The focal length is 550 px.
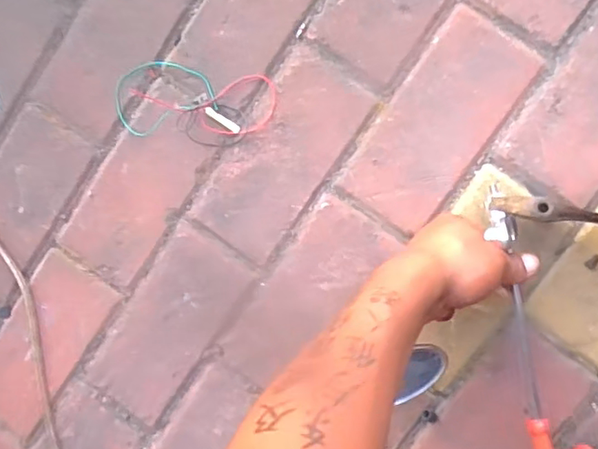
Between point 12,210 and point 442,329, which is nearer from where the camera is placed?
point 442,329

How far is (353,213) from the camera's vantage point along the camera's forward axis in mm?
504

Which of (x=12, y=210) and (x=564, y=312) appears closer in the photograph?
(x=564, y=312)

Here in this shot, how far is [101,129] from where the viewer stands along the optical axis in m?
0.542

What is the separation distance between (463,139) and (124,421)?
0.425m

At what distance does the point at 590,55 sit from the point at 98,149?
1.497 feet

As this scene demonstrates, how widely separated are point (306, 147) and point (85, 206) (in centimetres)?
23.2

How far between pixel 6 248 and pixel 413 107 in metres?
0.426

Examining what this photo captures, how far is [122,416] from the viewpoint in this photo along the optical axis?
21.73 inches

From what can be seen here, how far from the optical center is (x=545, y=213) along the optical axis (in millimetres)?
417

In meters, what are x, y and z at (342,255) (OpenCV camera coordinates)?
(0.040, 0.028, 0.507)

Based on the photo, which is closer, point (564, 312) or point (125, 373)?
point (564, 312)

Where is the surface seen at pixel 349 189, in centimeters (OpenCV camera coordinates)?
(4.6, -3.2, 50.3)

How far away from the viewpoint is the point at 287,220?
0.514m

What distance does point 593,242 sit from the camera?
472 mm

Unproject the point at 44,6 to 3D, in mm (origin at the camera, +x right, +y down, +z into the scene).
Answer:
(-250, -214, 543)

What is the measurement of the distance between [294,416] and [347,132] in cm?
30.0

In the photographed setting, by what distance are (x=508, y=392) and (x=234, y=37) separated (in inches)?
16.09

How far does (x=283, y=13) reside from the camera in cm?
50.7

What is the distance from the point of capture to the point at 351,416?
0.891 feet

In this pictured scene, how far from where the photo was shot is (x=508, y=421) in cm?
49.4
